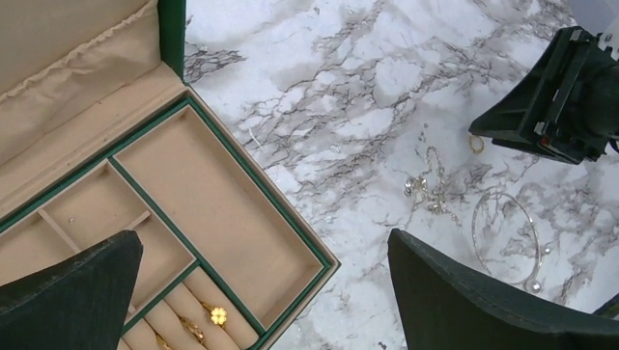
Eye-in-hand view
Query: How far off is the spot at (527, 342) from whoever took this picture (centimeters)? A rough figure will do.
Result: Approximately 7 centimeters.
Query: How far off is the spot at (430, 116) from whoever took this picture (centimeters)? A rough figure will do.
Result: Approximately 47 centimeters.
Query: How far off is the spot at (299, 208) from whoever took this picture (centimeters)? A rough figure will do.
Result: Approximately 37 centimeters.
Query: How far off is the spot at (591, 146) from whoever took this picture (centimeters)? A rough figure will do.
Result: Approximately 38 centimeters.
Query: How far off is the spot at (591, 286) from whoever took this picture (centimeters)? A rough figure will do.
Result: Approximately 53 centimeters.
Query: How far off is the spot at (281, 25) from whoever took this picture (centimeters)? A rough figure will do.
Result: Approximately 40 centimeters.
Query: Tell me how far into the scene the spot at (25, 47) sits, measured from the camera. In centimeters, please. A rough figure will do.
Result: Approximately 18 centimeters.
